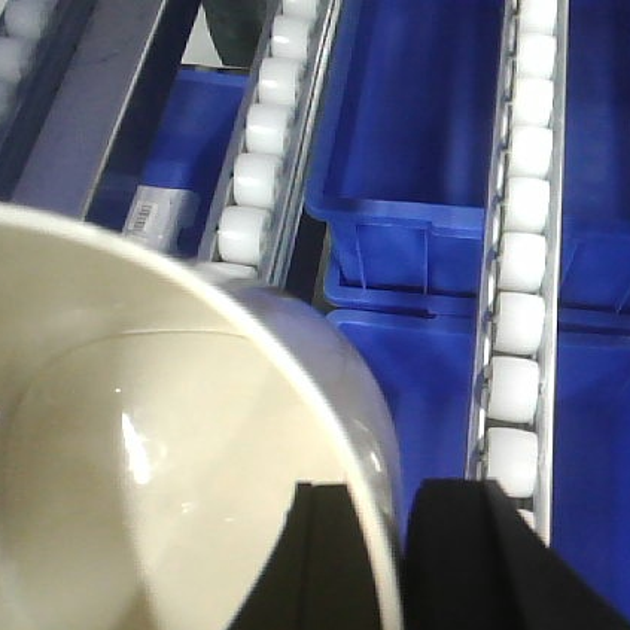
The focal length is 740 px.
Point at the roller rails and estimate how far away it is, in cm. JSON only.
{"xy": [516, 253], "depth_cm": 37.8}
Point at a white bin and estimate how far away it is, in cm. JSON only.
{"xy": [113, 477], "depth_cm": 16.9}
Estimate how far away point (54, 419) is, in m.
0.165
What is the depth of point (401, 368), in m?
0.820
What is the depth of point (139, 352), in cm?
16.4
